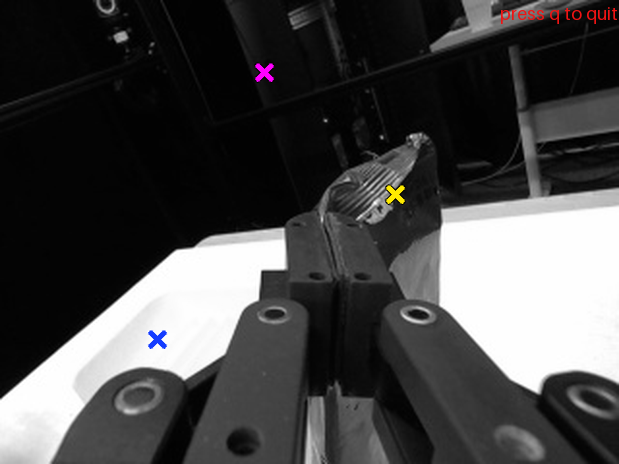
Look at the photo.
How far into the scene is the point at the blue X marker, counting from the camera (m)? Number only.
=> 0.406
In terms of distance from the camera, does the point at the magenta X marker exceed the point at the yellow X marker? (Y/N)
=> Y
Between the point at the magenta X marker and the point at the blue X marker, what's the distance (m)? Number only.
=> 1.307
